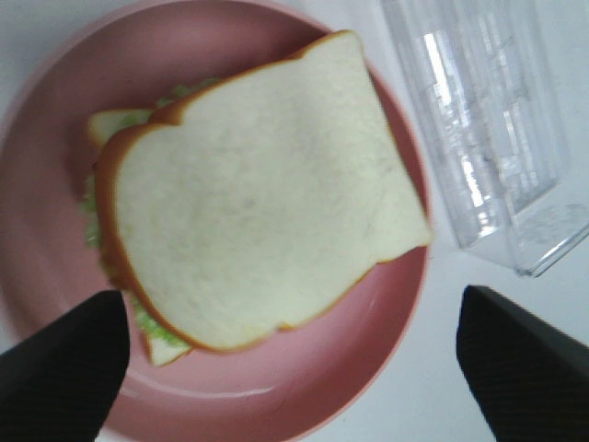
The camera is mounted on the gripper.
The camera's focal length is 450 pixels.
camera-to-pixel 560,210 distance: 325 millimetres.
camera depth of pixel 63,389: 89 millimetres.
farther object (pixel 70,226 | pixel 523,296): Pixel 523,296.
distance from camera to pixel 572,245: 282 millimetres.
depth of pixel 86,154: 189 millimetres.
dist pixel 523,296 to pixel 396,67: 206 millimetres.
